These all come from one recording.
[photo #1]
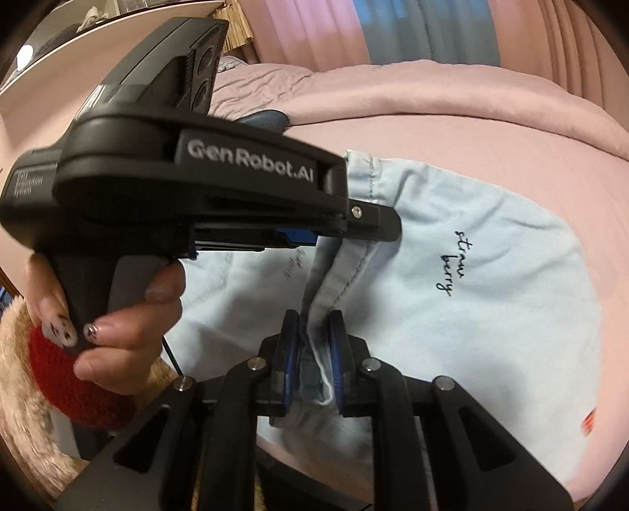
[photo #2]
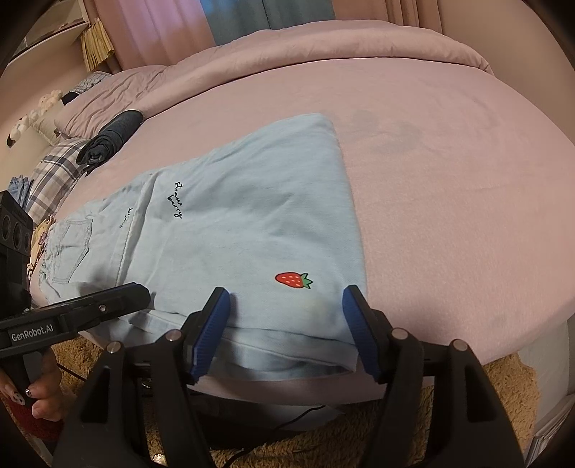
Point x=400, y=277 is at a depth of 112mm.
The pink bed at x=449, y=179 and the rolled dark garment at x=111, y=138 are 765mm apart.
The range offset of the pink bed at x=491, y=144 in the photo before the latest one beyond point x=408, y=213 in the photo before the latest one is 172mm.
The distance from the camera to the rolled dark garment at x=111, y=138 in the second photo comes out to 455mm.
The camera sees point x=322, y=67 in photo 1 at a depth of 1222mm.
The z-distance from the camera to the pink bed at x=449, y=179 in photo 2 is 141mm.
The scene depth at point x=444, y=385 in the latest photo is 50mm.
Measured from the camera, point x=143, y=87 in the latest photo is 796mm away.
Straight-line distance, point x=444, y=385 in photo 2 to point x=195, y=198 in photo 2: 200mm.
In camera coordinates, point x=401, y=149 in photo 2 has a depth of 173mm.
